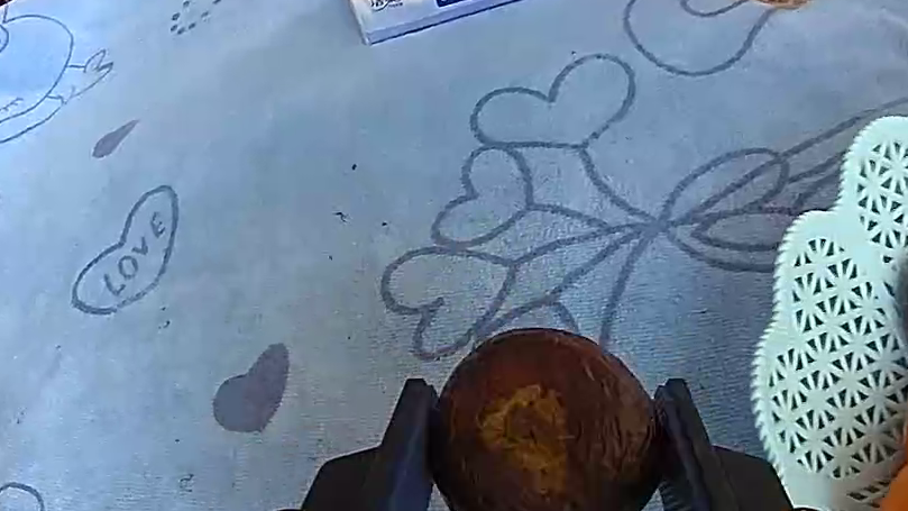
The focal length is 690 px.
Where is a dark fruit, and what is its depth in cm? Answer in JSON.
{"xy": [544, 462], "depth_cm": 10.2}
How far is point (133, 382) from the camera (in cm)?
24.1
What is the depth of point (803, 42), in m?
0.303
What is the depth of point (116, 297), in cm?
27.8
